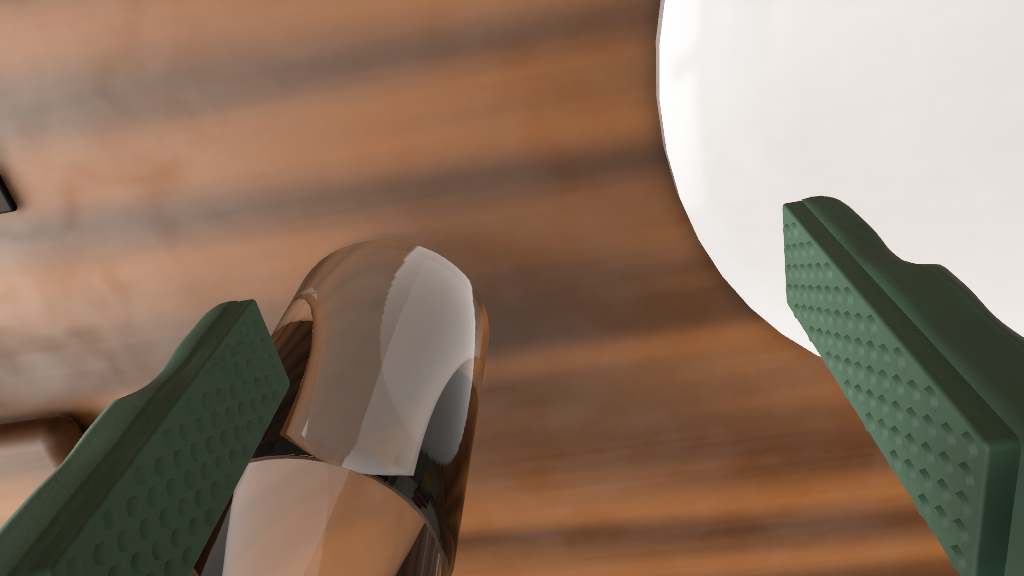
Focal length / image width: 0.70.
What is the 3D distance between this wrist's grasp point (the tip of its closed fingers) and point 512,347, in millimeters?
137

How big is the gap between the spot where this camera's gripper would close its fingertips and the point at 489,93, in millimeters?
112

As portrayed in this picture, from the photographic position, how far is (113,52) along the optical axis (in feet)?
0.770

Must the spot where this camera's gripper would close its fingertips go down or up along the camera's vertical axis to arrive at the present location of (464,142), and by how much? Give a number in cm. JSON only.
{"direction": "up", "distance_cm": 5.2}

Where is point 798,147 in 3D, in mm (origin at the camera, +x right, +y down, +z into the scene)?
(89, -43, 224)

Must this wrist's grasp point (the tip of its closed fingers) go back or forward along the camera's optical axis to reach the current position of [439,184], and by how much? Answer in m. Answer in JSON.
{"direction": "forward", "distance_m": 0.105}

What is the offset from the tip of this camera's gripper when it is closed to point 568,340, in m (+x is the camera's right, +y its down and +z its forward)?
(0.021, 0.018, 0.133)

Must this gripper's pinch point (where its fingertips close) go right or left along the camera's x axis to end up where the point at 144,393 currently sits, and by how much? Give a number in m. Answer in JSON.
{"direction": "left", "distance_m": 0.061}

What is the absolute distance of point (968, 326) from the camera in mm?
90

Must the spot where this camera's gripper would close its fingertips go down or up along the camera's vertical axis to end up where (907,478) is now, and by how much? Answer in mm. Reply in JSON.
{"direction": "down", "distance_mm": 22}

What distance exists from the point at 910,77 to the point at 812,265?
0.414 ft

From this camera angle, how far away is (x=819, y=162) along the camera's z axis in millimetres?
225

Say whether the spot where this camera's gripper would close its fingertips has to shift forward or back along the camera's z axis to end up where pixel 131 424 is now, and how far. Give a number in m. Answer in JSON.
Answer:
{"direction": "back", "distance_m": 0.035}

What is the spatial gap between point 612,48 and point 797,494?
20.5 cm

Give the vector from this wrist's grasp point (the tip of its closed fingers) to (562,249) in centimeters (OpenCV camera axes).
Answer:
(1.7, -1.7, 11.5)

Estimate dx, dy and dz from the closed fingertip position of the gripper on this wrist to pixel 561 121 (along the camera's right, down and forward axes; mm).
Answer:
(15, -58, 94)

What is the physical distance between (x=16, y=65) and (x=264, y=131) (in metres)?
0.082

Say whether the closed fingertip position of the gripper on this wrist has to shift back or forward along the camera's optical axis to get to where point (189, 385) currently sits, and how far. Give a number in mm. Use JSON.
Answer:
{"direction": "back", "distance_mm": 26}

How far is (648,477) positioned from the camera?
1.015ft

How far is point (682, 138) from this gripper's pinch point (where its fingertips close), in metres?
0.111
